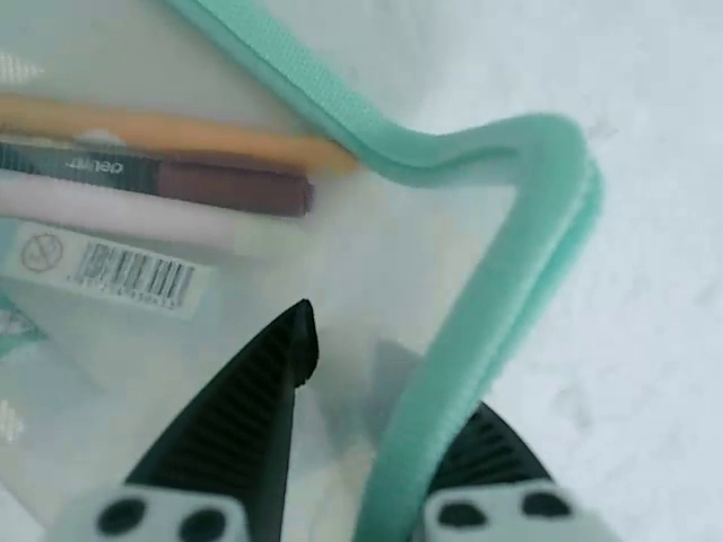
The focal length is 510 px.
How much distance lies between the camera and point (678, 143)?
13.3 cm

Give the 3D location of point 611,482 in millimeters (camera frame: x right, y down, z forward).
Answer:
(79, 70, 168)

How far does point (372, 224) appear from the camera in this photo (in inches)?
5.28

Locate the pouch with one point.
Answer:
(497, 283)

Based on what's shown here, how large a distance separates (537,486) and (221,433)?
0.05 m

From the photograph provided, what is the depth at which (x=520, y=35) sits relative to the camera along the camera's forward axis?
125 mm

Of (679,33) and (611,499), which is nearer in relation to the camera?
(679,33)

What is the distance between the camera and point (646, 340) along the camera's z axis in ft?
0.50

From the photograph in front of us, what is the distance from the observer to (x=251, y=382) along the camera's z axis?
0.10 m

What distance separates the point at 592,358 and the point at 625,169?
0.06 meters

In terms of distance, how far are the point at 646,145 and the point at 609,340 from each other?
0.06 metres

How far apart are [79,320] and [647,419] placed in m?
0.17

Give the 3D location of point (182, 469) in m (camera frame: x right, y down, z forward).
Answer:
(-0.031, 0.032, 0.082)

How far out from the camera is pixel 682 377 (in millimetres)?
156

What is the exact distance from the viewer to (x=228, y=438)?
0.09m

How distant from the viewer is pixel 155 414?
0.476ft

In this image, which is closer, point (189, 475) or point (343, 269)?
point (189, 475)

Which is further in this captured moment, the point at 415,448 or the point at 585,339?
the point at 585,339
